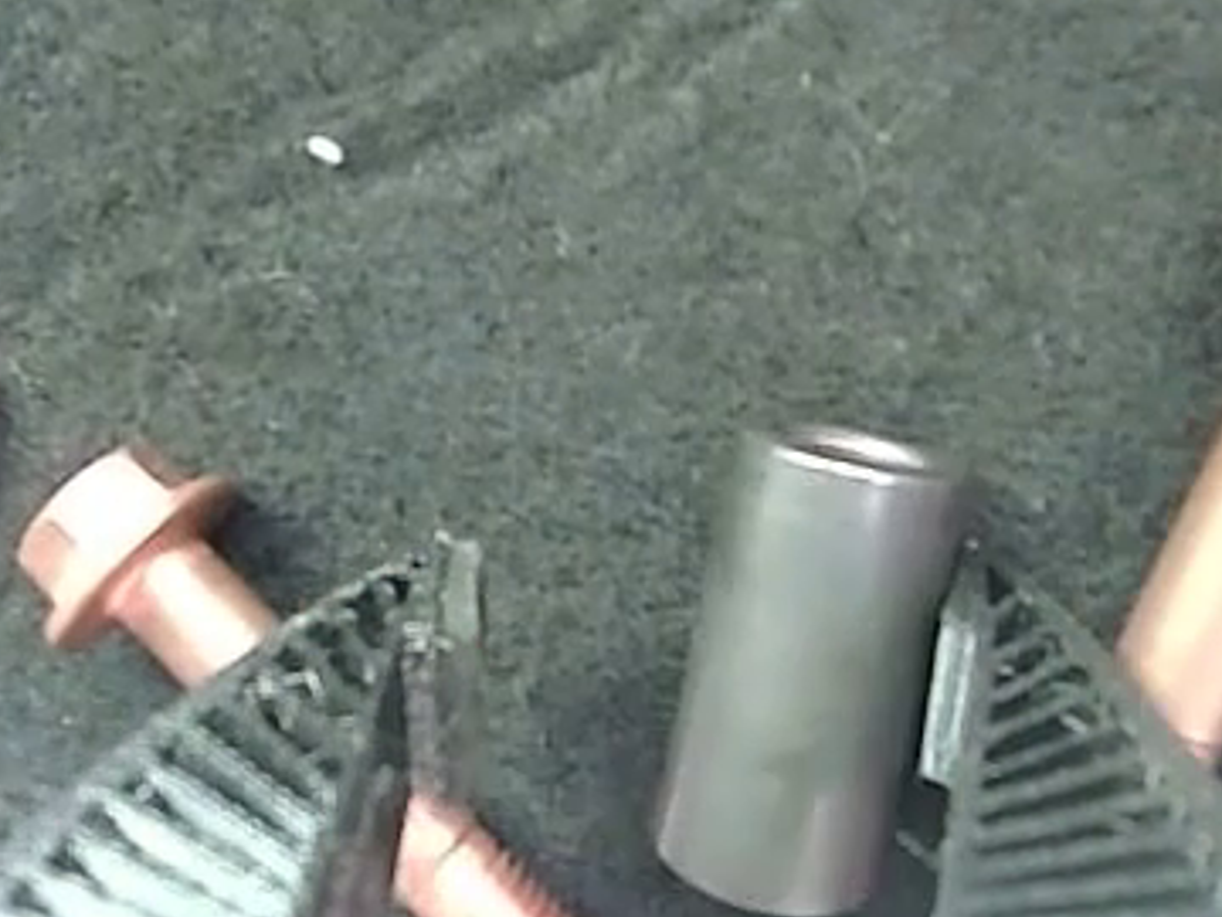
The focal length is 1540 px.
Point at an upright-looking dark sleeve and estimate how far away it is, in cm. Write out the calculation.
Location: (816, 667)
Opposite edges: (747, 911), (866, 437)
Apparent size = √((866 − 747)² + (911 − 437)²) = 489 px
True size ≈ 3.8 cm
Distance = focal length × true size ÷ apparent size = 1540 × 3.8 ÷ 489 = 12.0 cm
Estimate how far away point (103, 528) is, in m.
0.137
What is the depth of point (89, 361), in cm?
15.2
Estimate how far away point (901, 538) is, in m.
0.116
